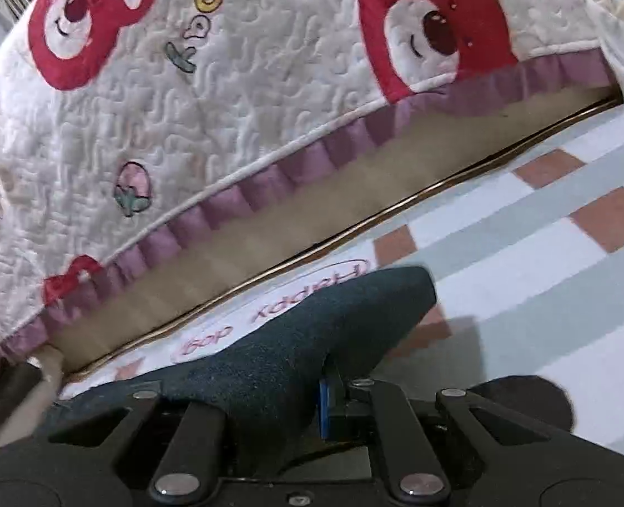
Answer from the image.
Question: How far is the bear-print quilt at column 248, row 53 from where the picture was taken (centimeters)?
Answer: 42.6 centimeters

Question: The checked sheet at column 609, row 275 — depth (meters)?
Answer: 0.222 meters

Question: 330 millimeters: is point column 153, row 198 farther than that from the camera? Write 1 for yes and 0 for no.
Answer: 1

